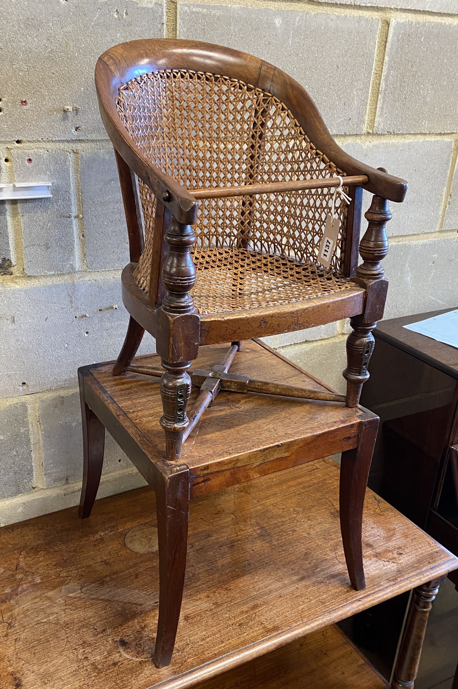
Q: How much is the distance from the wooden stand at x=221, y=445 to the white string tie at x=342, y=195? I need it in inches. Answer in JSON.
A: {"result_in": 13.0}
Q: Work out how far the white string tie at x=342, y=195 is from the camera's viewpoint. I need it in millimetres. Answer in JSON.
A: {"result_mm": 1096}
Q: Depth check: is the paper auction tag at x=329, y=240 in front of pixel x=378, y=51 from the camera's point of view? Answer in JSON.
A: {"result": true}
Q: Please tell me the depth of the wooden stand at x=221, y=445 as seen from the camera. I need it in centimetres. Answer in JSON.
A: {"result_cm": 106.5}
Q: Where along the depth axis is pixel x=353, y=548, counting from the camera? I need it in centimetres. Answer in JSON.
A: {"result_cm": 115.8}
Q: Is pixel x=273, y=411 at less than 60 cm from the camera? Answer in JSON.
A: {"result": false}
